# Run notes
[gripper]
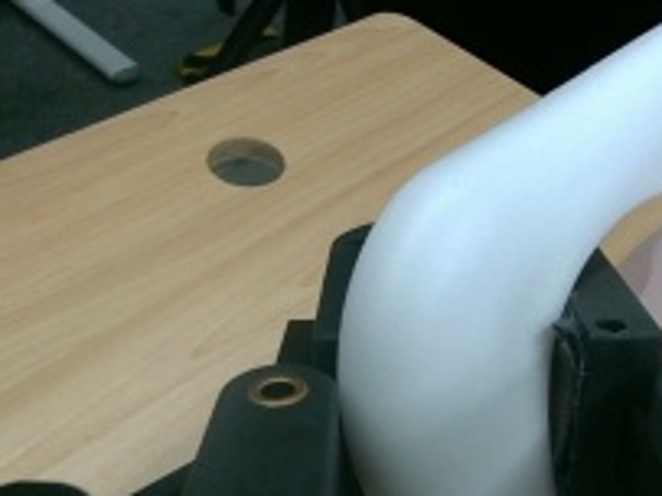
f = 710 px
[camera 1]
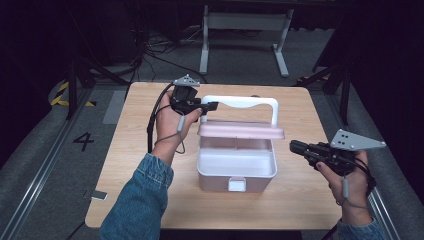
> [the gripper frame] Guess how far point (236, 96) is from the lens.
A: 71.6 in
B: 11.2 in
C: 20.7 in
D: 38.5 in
C
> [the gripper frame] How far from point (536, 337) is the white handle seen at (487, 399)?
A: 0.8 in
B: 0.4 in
B
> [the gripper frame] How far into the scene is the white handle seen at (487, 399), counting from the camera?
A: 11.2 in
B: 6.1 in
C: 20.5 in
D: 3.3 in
D
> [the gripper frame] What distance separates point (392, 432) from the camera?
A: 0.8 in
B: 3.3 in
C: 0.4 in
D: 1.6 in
B
